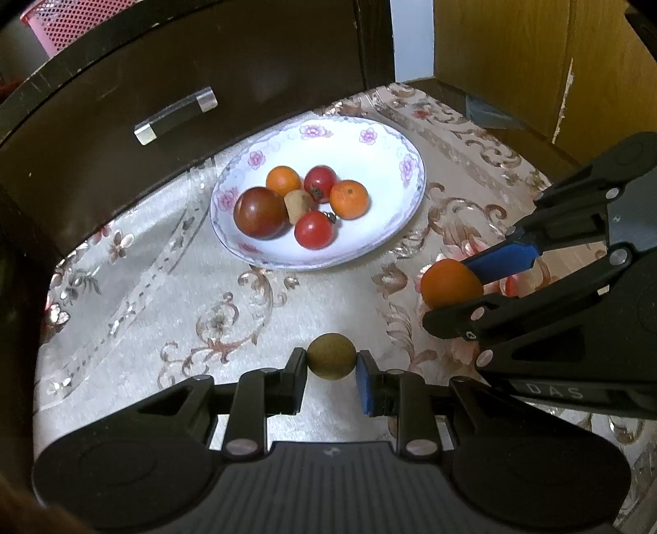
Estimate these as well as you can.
What's the distance from my viewpoint to the small brown longan at (331,355)? Not visible? Then just say 'missing'. Answer: 145 mm.
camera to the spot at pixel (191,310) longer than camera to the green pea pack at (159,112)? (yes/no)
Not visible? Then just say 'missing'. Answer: missing
Is the spot at pixel (235,435) at less than 29 mm from the camera? (yes/no) Answer: No.
